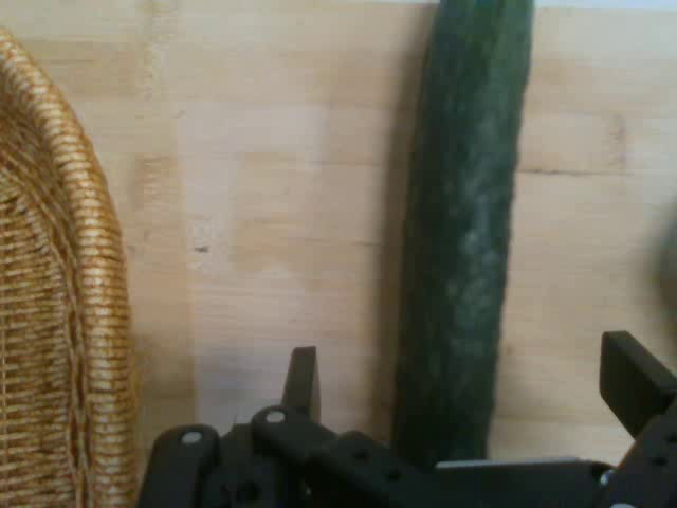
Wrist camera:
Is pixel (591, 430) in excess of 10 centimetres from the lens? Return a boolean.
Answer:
true
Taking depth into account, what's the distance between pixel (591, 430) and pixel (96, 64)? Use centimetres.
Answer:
23.8 centimetres
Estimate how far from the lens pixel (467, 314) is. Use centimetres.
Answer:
20.1 centimetres
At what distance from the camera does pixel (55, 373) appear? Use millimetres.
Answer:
240 millimetres
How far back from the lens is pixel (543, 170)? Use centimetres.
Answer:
24.9 centimetres
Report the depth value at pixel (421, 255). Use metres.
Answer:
0.212 metres
